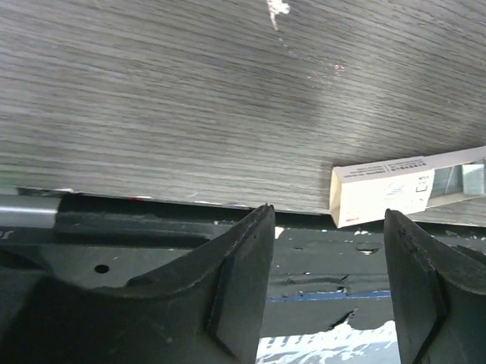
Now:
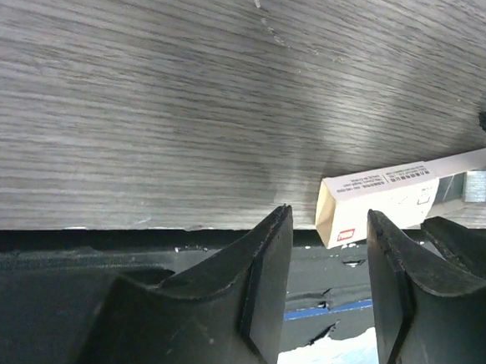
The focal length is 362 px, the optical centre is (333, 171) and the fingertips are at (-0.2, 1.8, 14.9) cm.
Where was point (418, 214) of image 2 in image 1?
[418, 202]
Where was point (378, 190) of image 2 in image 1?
[379, 177]
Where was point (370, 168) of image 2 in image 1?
[375, 160]
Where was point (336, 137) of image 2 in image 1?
[343, 131]
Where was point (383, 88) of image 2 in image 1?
[379, 91]
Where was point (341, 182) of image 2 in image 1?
[348, 170]
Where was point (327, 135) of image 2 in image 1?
[335, 130]
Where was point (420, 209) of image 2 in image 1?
[419, 196]
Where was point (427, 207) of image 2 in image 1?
[426, 195]
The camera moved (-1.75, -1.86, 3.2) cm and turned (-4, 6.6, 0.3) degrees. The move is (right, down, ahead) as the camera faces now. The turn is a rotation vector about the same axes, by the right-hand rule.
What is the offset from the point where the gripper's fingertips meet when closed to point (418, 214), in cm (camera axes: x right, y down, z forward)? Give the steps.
In image 1: (418, 202)
Lens distortion: small
Corrected for the turn = (418, 202) rotated by (4, -6.6, -0.3) degrees = (375, 176)
Parallax in x = 375 − 418 = -43 px
Pixels from centre = 375 − 333 = 42 px
Depth = (focal length × move right − pixels from centre × move ahead) / parallax = (362 × (-1.75) − 42 × 3.2) / (-43) = (-633.5 − 134.4) / (-43) = -767.9 / (-43) = 17.9 cm
Right of the camera = (x − centre x) × depth / focal length = (418 − 333) × 17.9 / 362 = 4.2 cm
Down from the camera = (y − centre y) × depth / focal length = (214 − 171) × 17.9 / 362 = 2.1 cm
Offset = (right, down, depth) − fingertips = (4.2, 2.1, 17.9) − (-0.2, 1.8, 14.9) = (4.4, 0.3, 3.0) cm
Between the fingers? no
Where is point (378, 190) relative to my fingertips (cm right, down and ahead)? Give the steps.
In image 1: (379, 177)
Lens distortion: small
Corrected for the turn = (379, 177) rotated by (4, -6.6, -0.3) degrees = (337, 152)
Parallax in x = 337 − 378 = -41 px
Pixels from centre = 337 − 333 = 4 px
Depth = (focal length × move right − pixels from centre × move ahead) / parallax = (362 × (-1.75) − 4 × 3.2) / (-41) = (-633.5 − 12.8) / (-41) = -646.3 / (-41) = 15.8 cm
Right of the camera = (x − centre x) × depth / focal length = (378 − 333) × 15.8 / 362 = 2.0 cm
Down from the camera = (y − centre y) × depth / focal length = (190 − 171) × 15.8 / 362 = 0.8 cm
Offset = (right, down, depth) − fingertips = (2.0, 0.8, 15.8) − (-0.2, 1.8, 14.9) = (2.2, -1.0, 0.9) cm
Between the fingers? maybe
